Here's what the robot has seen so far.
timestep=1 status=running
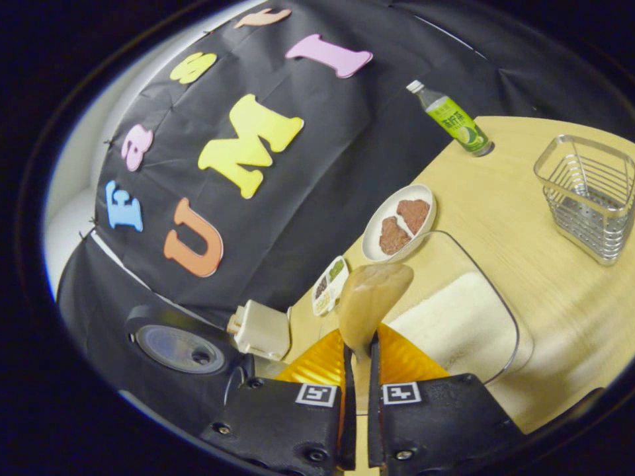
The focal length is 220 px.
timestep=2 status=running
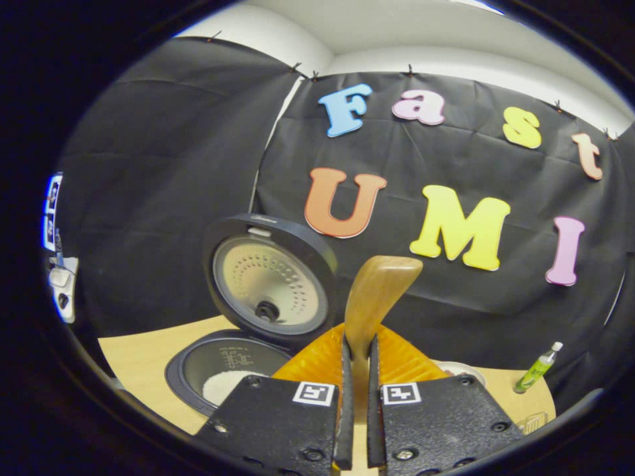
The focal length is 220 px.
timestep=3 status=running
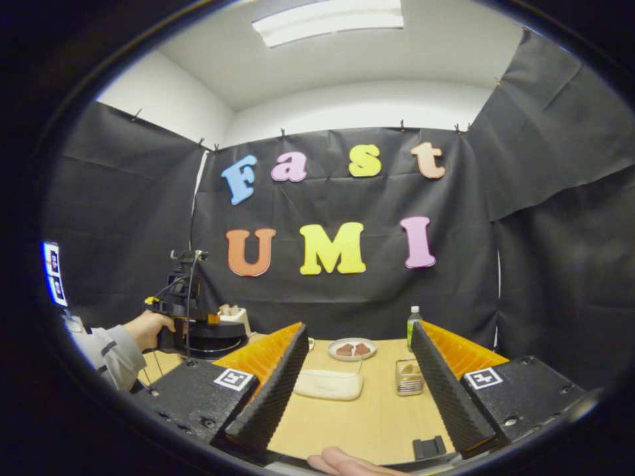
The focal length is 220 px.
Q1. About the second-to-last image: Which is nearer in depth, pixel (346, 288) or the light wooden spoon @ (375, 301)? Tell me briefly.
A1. The light wooden spoon @ (375, 301) is nearer the lens.

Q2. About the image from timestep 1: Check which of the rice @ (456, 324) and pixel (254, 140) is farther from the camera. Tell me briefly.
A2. My answer is pixel (254, 140).

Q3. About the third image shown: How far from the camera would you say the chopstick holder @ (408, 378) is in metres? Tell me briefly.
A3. Roughly 0.394 m.

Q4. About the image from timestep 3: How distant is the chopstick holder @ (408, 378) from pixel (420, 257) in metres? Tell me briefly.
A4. Estimated: 0.774 m.

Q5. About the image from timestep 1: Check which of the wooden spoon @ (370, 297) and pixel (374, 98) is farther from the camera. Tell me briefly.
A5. pixel (374, 98)

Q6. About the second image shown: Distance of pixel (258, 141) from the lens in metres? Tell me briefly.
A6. 0.854 m, roughly.

